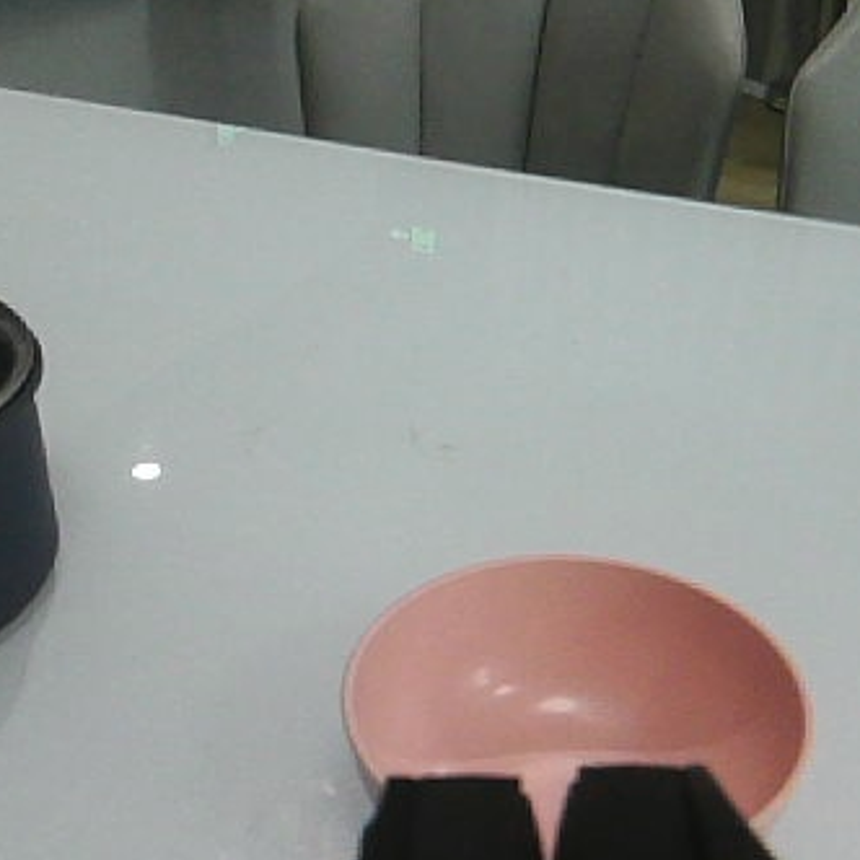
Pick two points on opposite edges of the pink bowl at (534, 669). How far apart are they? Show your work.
Actual size ≈ 13.1 cm
Edge pixels: (349, 723), (797, 674)
Size in the image = √((797 - 349)² + (723 - 674)²) = 451 px
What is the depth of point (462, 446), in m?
0.60
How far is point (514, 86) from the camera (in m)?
1.39
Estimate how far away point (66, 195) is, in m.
0.86
